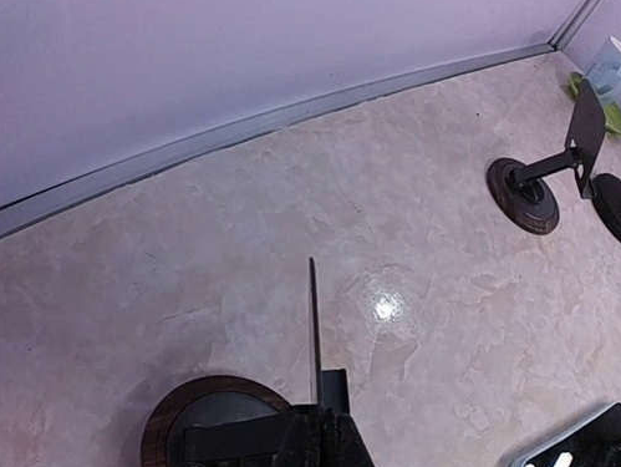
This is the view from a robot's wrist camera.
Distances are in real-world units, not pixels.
As the crow flies, the spot at pixel (224, 397) to the spot at pixel (81, 277) is 113 mm.
Relative to the camera, the spot at pixel (220, 367) sits at a depth of 240 mm.
The segment joining the spot at pixel (191, 333) and the spot at pixel (76, 372) has a length of 71 mm.
